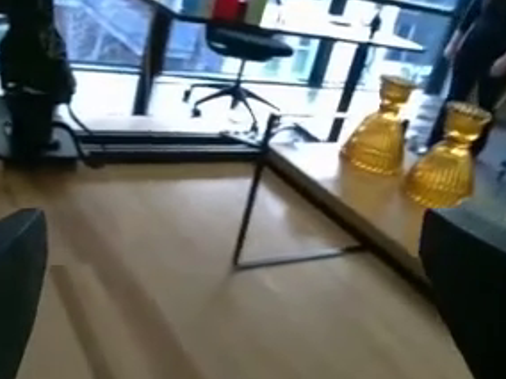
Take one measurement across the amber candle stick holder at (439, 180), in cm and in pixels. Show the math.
Physical span ~ 10.2 cm
Edge pixels: (427, 205), (482, 110)
Span in pixels = sqrt((482 - 427)**2 + (205 - 110)**2) = 110 px
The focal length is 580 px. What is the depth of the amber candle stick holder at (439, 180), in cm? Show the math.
Depth = focal length * physical span / span in pixels = 580 * 10.2 / 110 = 53.8 cm
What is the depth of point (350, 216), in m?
0.495
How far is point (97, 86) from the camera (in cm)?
365.9
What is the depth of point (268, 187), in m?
0.872
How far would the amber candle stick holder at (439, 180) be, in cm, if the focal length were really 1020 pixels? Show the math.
Depth = focal length * physical span / span in pixels = 1020 * 10.2 / 110 = 94.6 cm
